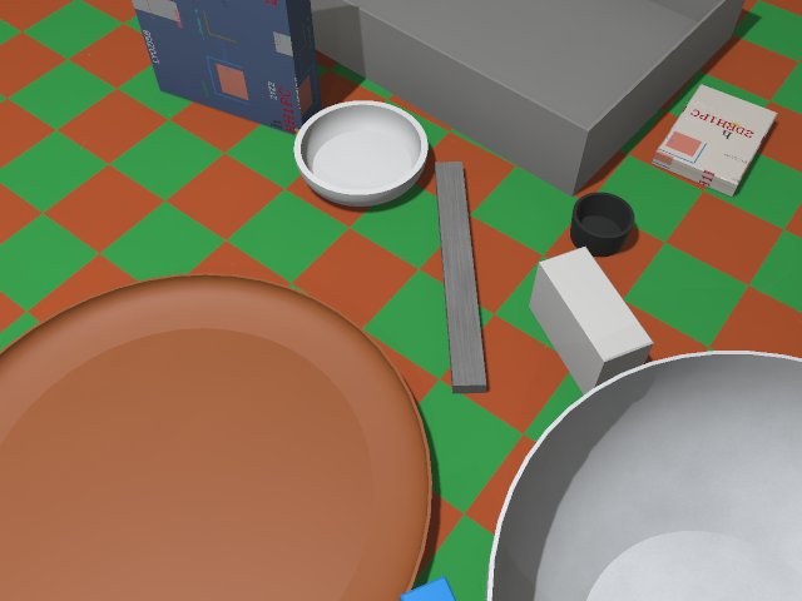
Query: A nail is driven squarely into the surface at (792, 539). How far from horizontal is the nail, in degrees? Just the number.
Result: 51
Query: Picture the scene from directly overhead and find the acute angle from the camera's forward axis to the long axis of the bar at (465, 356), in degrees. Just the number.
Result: 2
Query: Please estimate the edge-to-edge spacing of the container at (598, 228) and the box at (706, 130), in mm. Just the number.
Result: 53
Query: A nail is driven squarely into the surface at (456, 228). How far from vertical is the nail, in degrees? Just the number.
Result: 0
